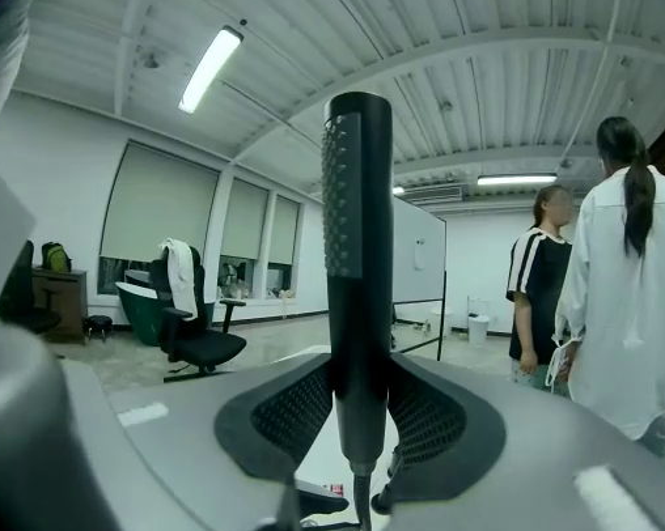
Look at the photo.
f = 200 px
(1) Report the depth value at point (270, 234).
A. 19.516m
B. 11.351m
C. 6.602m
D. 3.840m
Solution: D.
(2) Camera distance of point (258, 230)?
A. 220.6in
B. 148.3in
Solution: B.
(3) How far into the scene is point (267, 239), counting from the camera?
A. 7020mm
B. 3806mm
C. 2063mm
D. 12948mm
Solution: B.
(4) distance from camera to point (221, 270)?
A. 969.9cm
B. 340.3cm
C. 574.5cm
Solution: B.
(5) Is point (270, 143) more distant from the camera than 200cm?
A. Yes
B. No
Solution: A.
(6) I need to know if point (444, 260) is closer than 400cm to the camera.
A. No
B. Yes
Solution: B.
